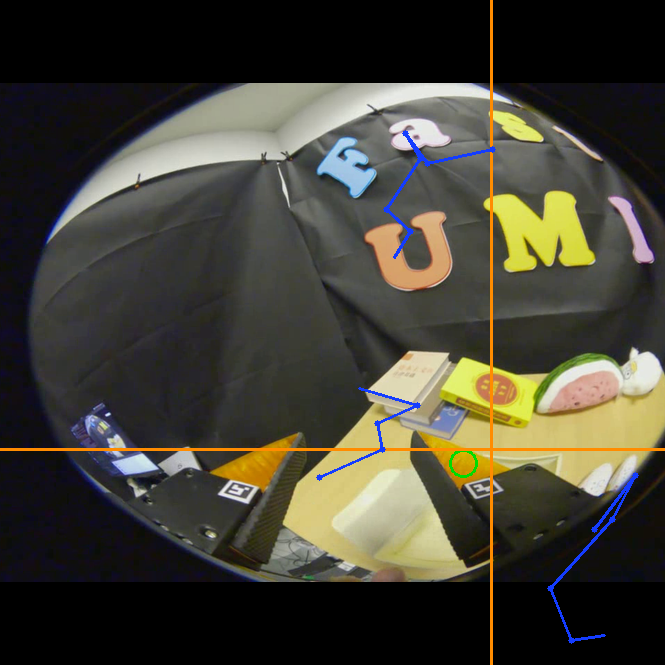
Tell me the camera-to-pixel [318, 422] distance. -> I'd say 91.7 centimetres.
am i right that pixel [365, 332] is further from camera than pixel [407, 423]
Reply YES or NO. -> YES
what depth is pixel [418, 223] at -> Pixel [418, 223] sits about 68.8 centimetres away.
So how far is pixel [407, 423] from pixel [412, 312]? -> About 49.1 centimetres.
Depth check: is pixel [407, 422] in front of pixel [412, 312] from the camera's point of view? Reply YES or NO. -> YES
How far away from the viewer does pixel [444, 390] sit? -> The depth is 50.0 centimetres.
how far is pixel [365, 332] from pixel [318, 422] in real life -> Somewhere around 50.9 centimetres.
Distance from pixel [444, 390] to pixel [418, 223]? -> 66.6 centimetres
